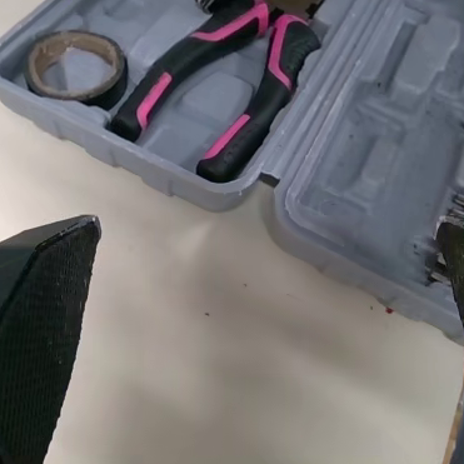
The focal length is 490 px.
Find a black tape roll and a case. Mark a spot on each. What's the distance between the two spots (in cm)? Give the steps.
Black tape roll: at (49, 50), depth ≈ 21.5 cm
Case: at (368, 156), depth ≈ 20.5 cm
Offset in the image plane ≈ 14.5 cm
Depth offset = 21.5 − 20.5 = 1.0 cm
Total distance = √(offset in the image plane² + depth offset²) = √(14.5² + 1.0²) = 14.5 cm
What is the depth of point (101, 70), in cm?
21.5
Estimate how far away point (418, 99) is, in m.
0.223
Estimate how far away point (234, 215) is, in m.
0.190
